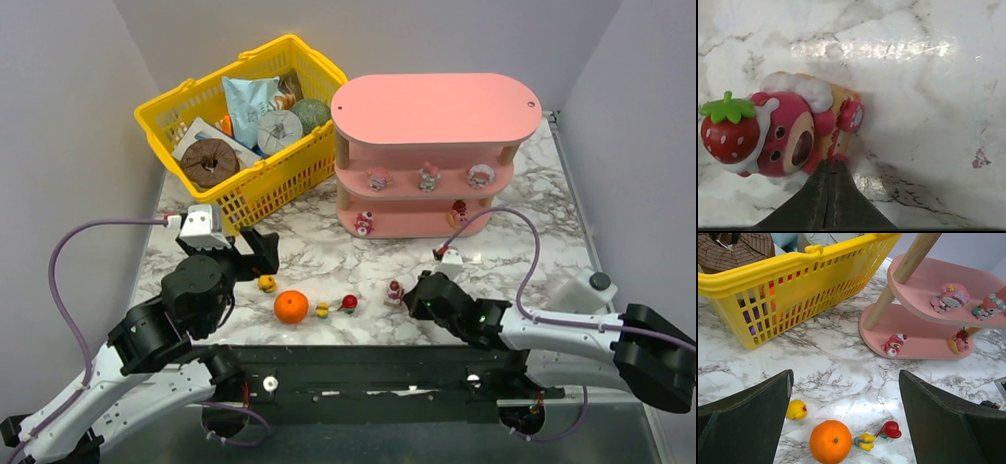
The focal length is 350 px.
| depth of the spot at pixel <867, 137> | 171 mm |
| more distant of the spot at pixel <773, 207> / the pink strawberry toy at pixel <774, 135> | The spot at pixel <773, 207> |
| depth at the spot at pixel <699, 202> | 220 mm |
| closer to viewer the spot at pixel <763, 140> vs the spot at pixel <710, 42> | The spot at pixel <763, 140> |
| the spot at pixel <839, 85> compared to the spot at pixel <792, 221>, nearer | The spot at pixel <792, 221> |
